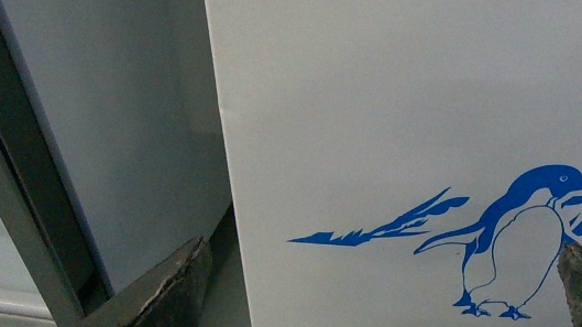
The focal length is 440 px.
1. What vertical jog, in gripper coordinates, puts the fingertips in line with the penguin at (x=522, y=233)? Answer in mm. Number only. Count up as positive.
-100
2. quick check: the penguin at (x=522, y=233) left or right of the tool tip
right
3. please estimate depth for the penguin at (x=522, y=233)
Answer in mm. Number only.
265
